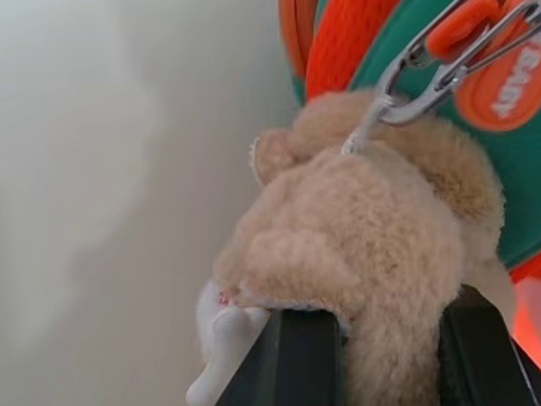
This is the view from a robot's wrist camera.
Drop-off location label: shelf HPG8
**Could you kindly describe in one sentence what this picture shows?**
A fuzzy tan plush toy with a metal clip attached sits between the dark fingers of a gripper, beside a green and orange item and a pale surface.

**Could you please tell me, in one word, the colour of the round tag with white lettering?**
Orange

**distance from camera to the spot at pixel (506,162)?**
9 centimetres

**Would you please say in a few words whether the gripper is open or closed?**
Partly open, around something

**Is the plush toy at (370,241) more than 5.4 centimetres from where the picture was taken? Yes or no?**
yes

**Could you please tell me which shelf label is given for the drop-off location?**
The drop-off location is shelf HPG8.

